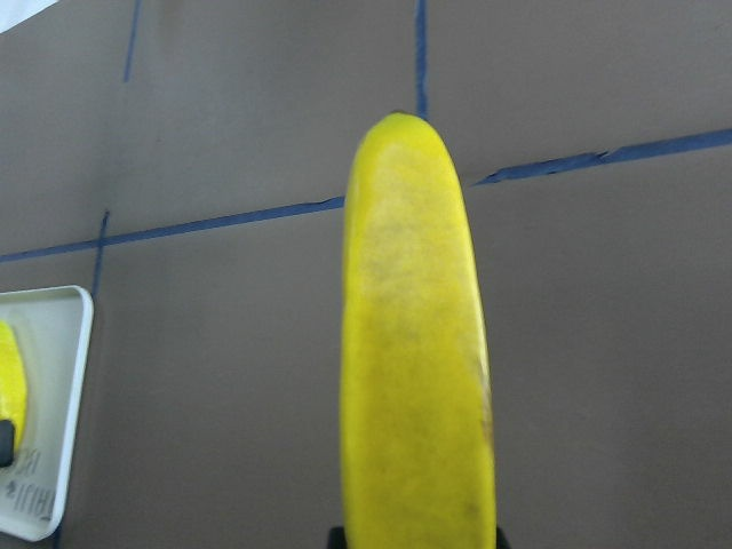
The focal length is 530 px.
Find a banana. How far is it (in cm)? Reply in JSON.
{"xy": [418, 479], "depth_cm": 10.8}
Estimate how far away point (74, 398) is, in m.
0.558
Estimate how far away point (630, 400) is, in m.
0.310
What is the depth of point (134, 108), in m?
0.632
